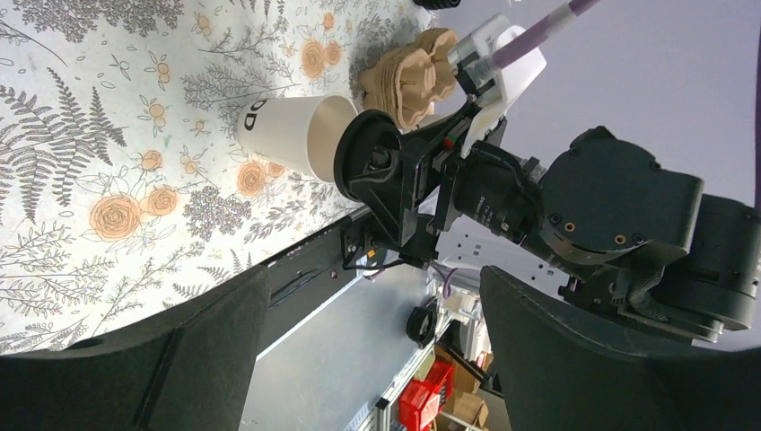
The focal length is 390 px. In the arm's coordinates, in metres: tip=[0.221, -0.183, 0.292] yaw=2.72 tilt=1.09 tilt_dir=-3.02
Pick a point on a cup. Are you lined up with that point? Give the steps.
Cup: pixel (292, 127)
Where the gripper would land if lowered straight down: (55, 168)
Error right in the image ≈ 0.153 m
Error up in the image ≈ 0.016 m
Image right, in the arm's axes = (cos(yaw), sin(yaw)) = (cos(2.72), sin(2.72)) = (-0.912, 0.409)
Image up, in the arm's axes = (-sin(yaw), cos(yaw)) = (-0.409, -0.912)
Move = error right · image right + error up · image up = 0.153 · (-0.912, 0.409) + 0.016 · (-0.409, -0.912) = (-0.146, 0.048) m
New position = tip + move = (0.221, -0.183) + (-0.146, 0.048) = (0.075, -0.135) m
Distance to move = √((-0.146)² + 0.048²) = 0.154 m
Lined up (within 0.02 m)? 0.154 ≥ 0.02, so no
